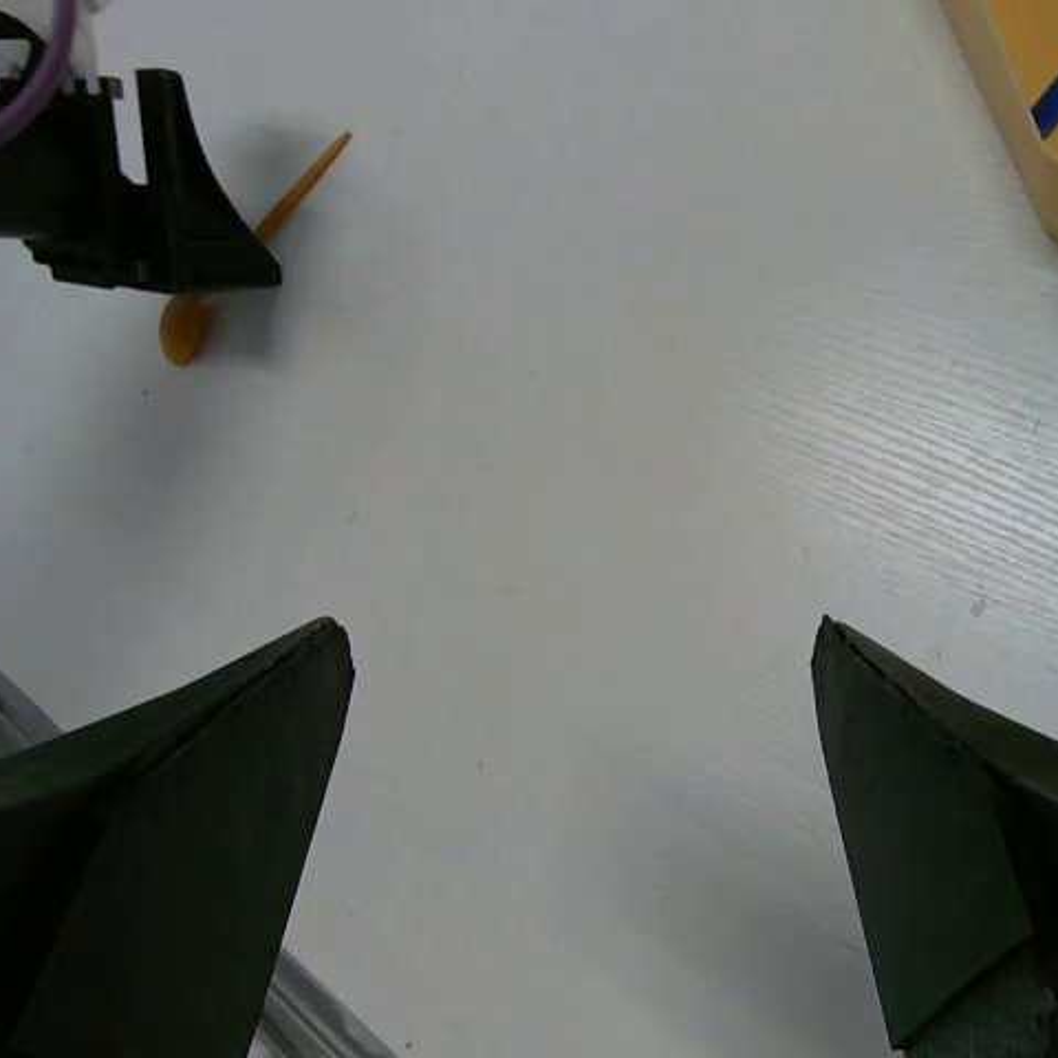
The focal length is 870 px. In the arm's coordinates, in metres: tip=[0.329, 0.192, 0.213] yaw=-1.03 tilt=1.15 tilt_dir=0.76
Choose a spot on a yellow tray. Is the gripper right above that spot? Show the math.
Yellow tray: at (1006, 65)
Where the gripper would land: (835, 687)
Offset right in the picture ≈ 0.079 m
Offset up in the picture ≈ 0.193 m
Picture right, in the arm's axes = (cos(yaw), sin(yaw)) = (cos(-1.03), sin(-1.03)) = (0.515, -0.857)
Picture up, in the arm's axes = (-sin(yaw), cos(yaw)) = (0.857, 0.515)
Move = offset right * picture right + offset up * picture up = 0.079 * (0.515, -0.857) + 0.193 * (0.857, 0.515) = (0.206, 0.032) m
New position = tip + move = (0.329, 0.192) + (0.206, 0.032) = (0.535, 0.224) m
Distance to move = sqrt(0.206^2 + 0.032^2) = 0.208 m
Lined up (within 0.02 m)? 0.208 >= 0.02, so no
